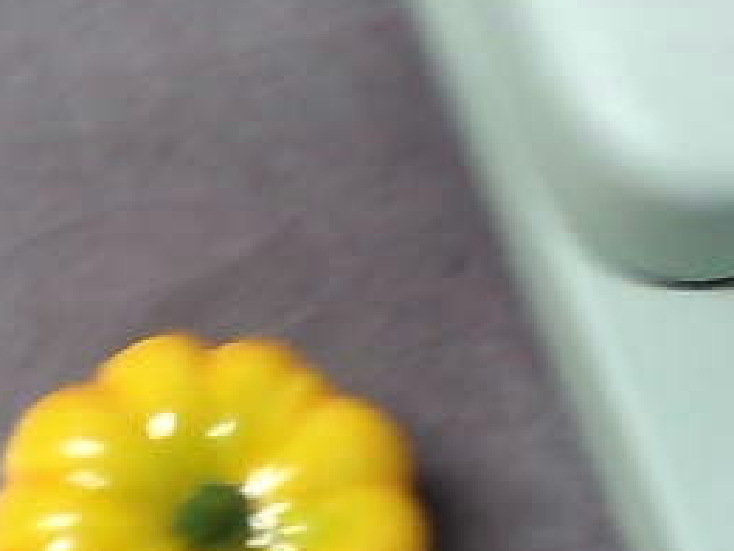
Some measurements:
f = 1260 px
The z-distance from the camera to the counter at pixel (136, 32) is 31.5 cm.
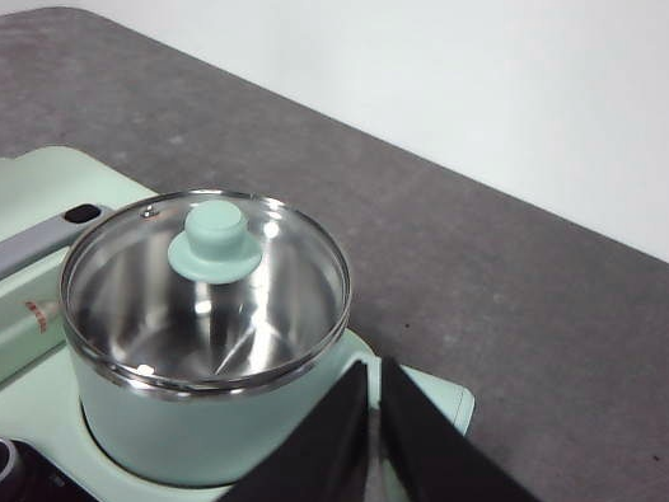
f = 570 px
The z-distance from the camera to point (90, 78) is 79.6 cm.
